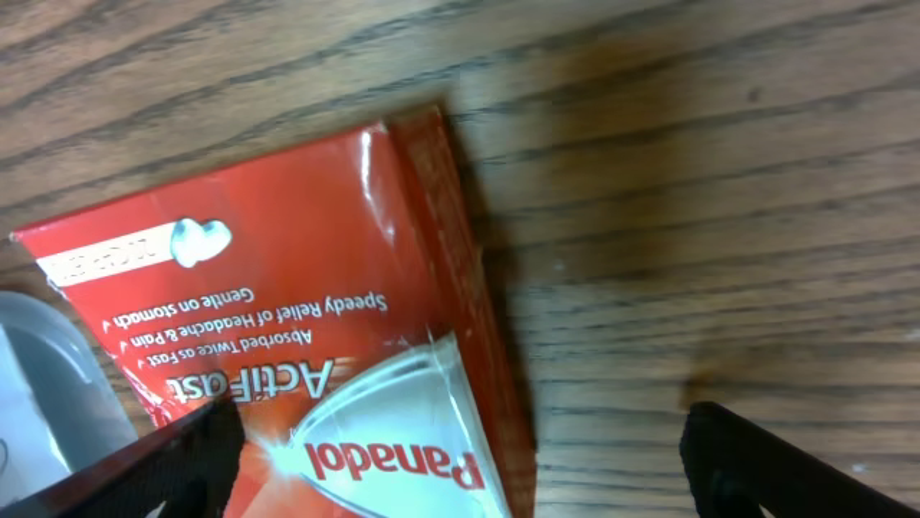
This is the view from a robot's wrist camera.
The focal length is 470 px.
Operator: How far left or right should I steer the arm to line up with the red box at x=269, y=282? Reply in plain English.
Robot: I need to move sideways to line up with the red box at x=269, y=282, and the move is 0.034 m to the left.
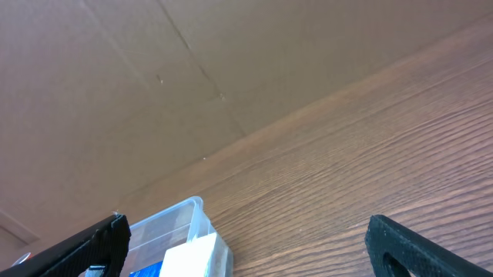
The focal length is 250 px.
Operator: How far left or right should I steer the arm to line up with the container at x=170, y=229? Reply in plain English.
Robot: I need to move sideways to line up with the container at x=170, y=229, and the move is 0.103 m to the left.
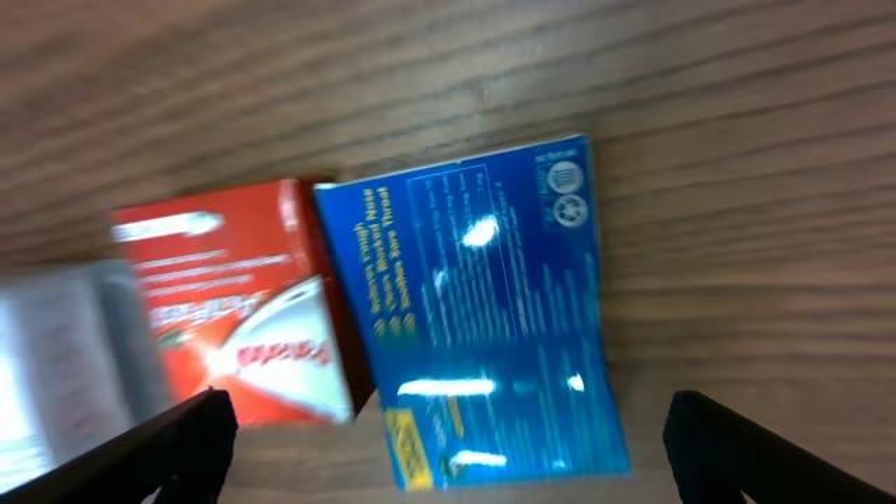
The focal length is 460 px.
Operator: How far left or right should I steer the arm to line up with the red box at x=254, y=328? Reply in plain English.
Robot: I need to move sideways to line up with the red box at x=254, y=328, and the move is 0.066 m to the left.
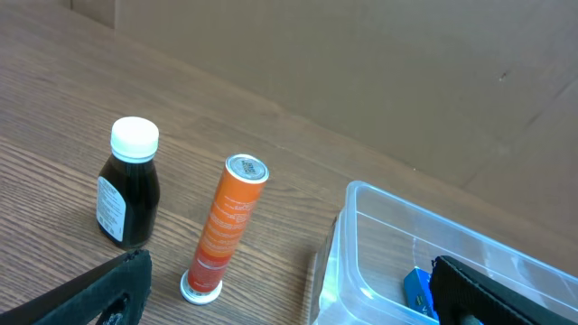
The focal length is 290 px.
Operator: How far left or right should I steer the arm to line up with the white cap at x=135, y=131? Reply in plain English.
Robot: I need to move sideways to line up with the white cap at x=135, y=131, and the move is 0.108 m to the left.
